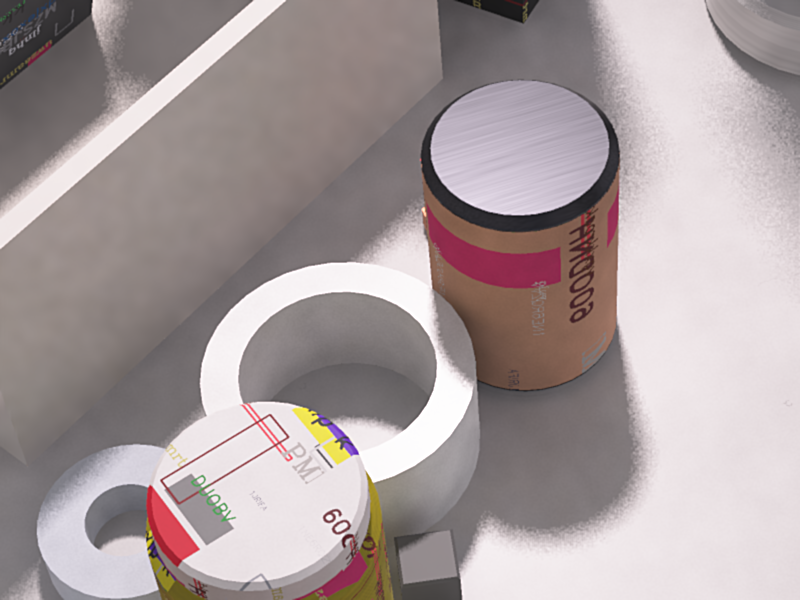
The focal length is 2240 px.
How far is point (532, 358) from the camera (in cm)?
87.2
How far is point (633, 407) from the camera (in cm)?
88.7
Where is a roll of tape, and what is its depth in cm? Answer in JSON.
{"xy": [364, 332], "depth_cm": 89.0}
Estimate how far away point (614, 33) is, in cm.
101.0
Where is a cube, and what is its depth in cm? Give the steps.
Location: (428, 566)
Opposite edges: (398, 572), (457, 564)
Span in pixels = √((457 - 398)² + (572 - 564)²) = 60 px
Actual span ≈ 2.2 cm
Depth = focal length · actual span / span in pixels = 2240 · 2.2 / 60 = 82.1 cm
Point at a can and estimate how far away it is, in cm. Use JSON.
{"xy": [525, 228], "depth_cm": 80.8}
